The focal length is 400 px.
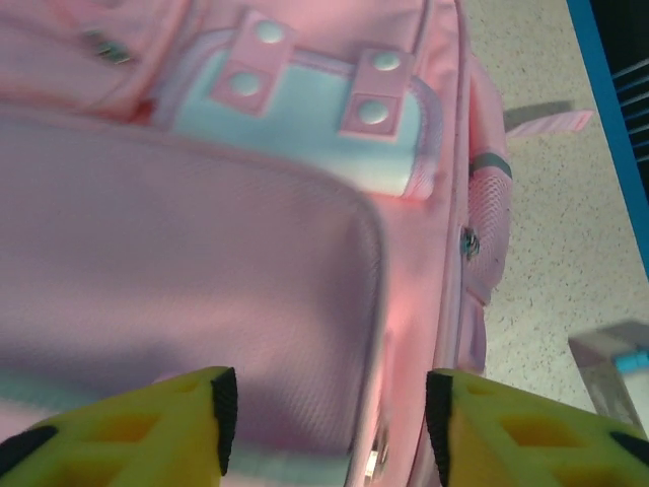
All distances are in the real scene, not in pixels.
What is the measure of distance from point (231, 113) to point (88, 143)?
6.4cm

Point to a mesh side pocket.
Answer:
(489, 228)

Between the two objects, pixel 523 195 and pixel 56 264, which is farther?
pixel 523 195

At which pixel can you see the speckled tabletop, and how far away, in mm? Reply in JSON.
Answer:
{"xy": [548, 203], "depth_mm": 406}

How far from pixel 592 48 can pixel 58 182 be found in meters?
0.590

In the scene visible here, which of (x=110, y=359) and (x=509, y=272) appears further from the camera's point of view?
(x=509, y=272)

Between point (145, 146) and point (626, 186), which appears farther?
point (626, 186)

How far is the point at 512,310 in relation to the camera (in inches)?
14.45

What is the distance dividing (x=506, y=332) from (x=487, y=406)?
32.6cm

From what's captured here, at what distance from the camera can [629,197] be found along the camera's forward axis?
1.570 feet

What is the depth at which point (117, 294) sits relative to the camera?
0.483ft

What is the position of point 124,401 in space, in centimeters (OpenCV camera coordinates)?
(-3.7, 2.9, 7.2)

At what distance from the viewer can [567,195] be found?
42.1cm

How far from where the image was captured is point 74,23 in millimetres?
171

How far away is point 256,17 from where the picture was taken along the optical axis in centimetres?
20.3

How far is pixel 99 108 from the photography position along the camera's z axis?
0.169 metres

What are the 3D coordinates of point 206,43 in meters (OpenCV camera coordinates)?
(-0.058, -0.098, 0.192)

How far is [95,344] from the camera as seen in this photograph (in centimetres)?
14.2

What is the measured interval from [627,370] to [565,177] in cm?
37.1
